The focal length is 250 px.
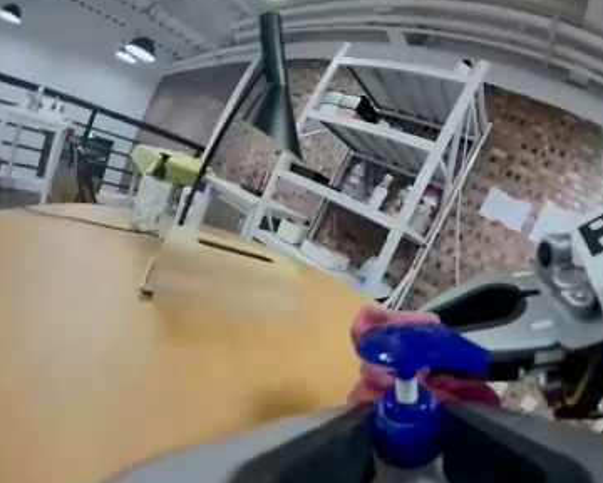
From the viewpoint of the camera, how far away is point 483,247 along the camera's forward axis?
4.088ft

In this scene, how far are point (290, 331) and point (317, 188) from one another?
3.516 ft

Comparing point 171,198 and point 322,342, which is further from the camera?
point 171,198

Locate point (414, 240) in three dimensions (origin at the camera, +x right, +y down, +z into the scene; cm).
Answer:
(68.9, -1.8, 146.3)

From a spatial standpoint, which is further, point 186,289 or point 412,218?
point 412,218

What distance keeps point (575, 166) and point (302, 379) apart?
1835 millimetres

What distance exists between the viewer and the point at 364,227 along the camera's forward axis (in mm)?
1832

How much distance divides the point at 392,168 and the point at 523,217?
0.953 m

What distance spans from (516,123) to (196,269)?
6.249 ft

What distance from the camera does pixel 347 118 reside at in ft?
4.451

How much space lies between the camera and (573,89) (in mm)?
947

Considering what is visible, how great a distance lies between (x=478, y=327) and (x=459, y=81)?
53.29 inches

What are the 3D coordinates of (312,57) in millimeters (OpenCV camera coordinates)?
(-17, -1974, 2559)

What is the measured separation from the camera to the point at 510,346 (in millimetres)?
94

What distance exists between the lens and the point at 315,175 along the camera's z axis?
150.5 cm

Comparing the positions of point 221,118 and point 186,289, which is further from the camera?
point 221,118

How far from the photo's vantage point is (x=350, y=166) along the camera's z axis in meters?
1.960

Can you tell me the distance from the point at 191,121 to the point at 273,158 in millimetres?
2127

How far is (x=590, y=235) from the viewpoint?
0.262 feet

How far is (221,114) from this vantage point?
3.383m

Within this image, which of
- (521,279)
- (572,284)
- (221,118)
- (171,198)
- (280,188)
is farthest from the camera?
(221,118)

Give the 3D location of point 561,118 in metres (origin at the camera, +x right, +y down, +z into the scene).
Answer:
(1.557, -0.915, 0.999)

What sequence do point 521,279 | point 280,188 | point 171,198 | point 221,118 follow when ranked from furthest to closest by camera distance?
point 221,118 > point 280,188 > point 171,198 > point 521,279
